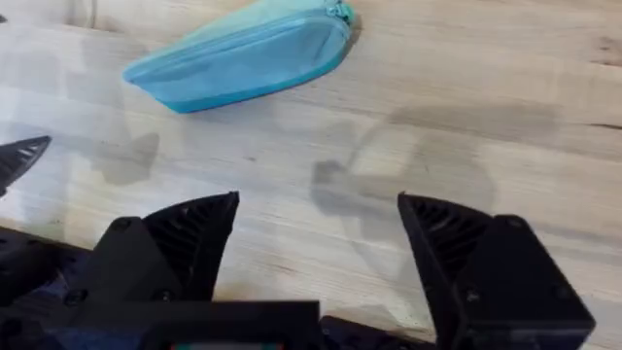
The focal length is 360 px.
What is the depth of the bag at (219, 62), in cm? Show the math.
Physical size ≈ 23.2 cm
Endpoints: (141, 88), (353, 18)
Size in the image = √((353 − 141)² + (88 − 18)²) = 223 px
Distance = focal length × physical size / size in the image = 360 × 23.2 / 223 = 37.5 cm
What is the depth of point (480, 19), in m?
0.37
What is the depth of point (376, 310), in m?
0.42
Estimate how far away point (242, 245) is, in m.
0.44
